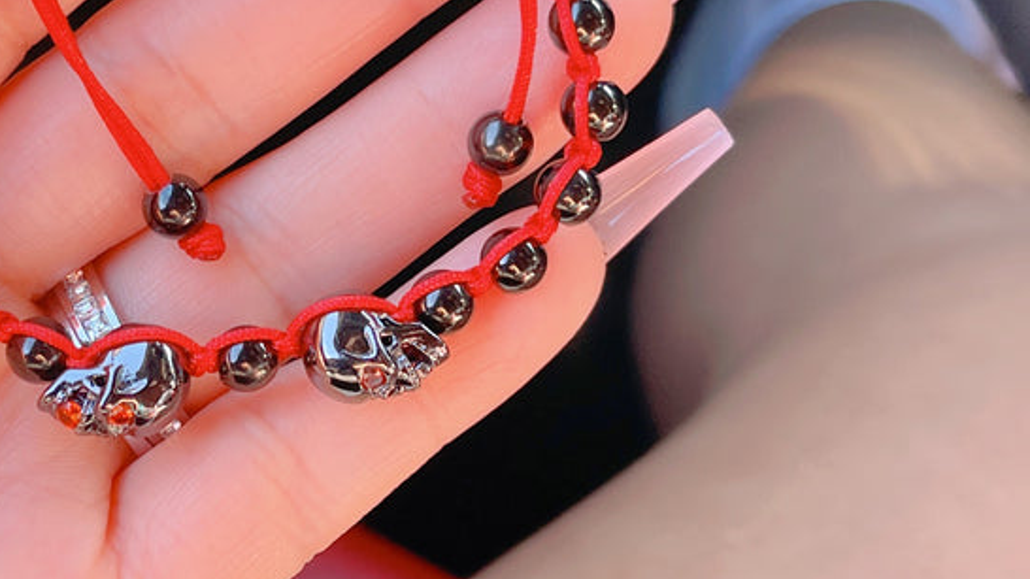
- Estimate the camera's range to the red bracelet @ (170, 202). (in centimetres)
- It's 20.1 cm away.
- What depth does the camera see the silver ring @ (93, 325) at? (in centimetres)
- The silver ring @ (93, 325) sits about 20.5 cm away.
- What's the spatial distance between the silver ring @ (93, 325) and the red bracelet @ (170, 202)? (in centimetres)
- Around 1.5 cm, point to point.
- Can you tell how far the spot at (255, 383) is from the camera? (in centimetres)
- 19.9 cm from the camera.
